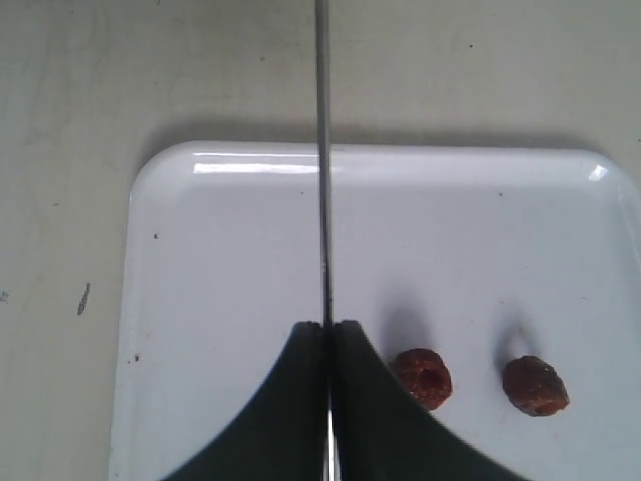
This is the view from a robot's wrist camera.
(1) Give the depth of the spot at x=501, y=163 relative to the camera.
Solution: About 26.5 cm
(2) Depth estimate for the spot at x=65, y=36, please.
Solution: About 25.8 cm
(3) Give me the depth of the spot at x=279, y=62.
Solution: About 27.3 cm
